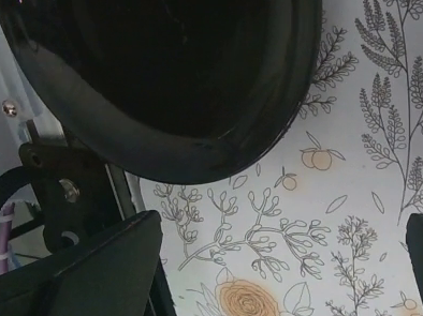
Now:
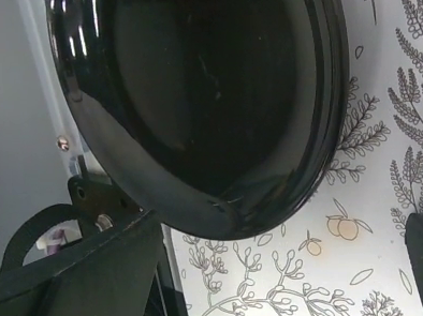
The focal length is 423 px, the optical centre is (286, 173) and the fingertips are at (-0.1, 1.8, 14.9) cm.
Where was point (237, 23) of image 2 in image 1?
out of view
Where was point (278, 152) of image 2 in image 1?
[254, 89]
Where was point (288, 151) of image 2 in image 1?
[264, 87]
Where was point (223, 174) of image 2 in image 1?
[201, 115]
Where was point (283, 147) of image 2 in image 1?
[259, 84]
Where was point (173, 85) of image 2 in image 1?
[137, 31]
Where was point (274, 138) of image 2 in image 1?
[249, 76]
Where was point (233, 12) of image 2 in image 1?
out of view
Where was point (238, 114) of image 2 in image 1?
[211, 55]
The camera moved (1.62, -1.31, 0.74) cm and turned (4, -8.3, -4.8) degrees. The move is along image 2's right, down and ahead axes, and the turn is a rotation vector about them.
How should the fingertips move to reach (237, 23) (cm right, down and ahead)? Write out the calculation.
Match in image 1: out of view, so can't triangulate
Depth: about 14.7 cm
Right of the camera = (x - centre x) * depth / focal length = (237 - 286) * 14.7 / 423 = -1.7 cm
Down from the camera = (y - centre y) * depth / focal length = (23 - 173) * 14.7 / 423 = -5.2 cm
From the fingertips = (right, down, depth) - fingertips = (-1.7, -5.2, 14.7) - (-0.1, 1.8, 14.9) = (-1.6, -7.0, -0.2) cm
If I closed now, would that point be between the fingertips? no
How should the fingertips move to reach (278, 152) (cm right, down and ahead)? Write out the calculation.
Match in image 1: (254, 89)
Lens distortion: small
Corrected for the turn = (254, 89) rotated by (-4, 8.3, 4.8) degrees = (321, 120)
Disparity in x = 321 - 278 = 43 px
Pixels from centre = 321 - 286 = 35 px
Depth = (focal length * move right - pixels from centre * move ahead) / disparity = (423 * 1.62 - 35 * 0.74) / 43 = (685.26 - 25.9) / 43 = 659.36 / 43 = 15.3 cm
Right of the camera = (x - centre x) * depth / focal length = (278 - 286) * 15.3 / 423 = -0.3 cm
Down from the camera = (y - centre y) * depth / focal length = (152 - 173) * 15.3 / 423 = -0.8 cm
From the fingertips = (right, down, depth) - fingertips = (-0.3, -0.8, 15.3) - (-0.1, 1.8, 14.9) = (-0.2, -2.6, 0.4) cm
If I closed now, would that point be between the fingertips? no
